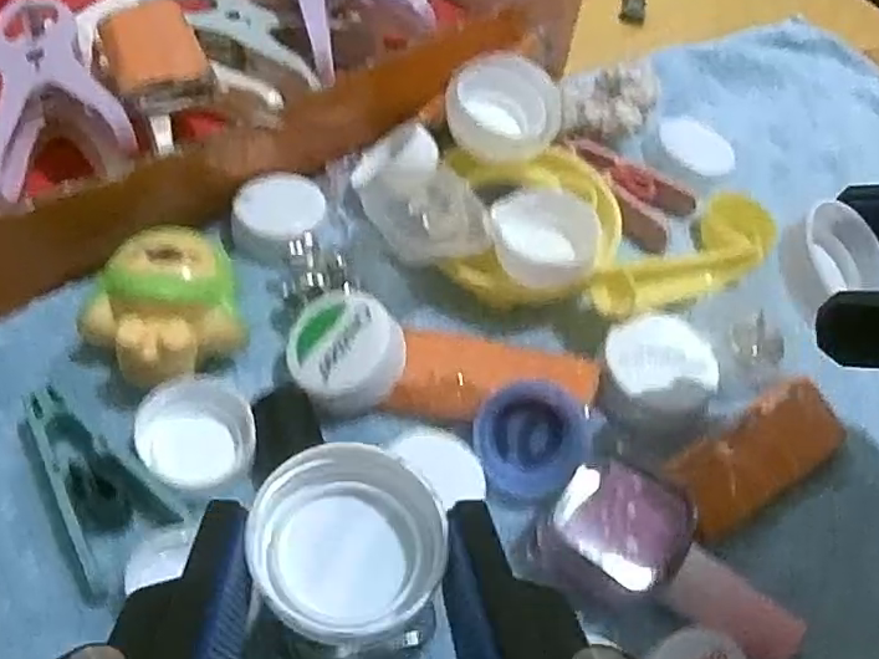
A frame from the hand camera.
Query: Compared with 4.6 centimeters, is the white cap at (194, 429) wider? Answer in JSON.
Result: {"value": false}
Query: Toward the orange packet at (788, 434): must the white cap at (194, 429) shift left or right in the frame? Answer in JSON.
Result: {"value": "right"}
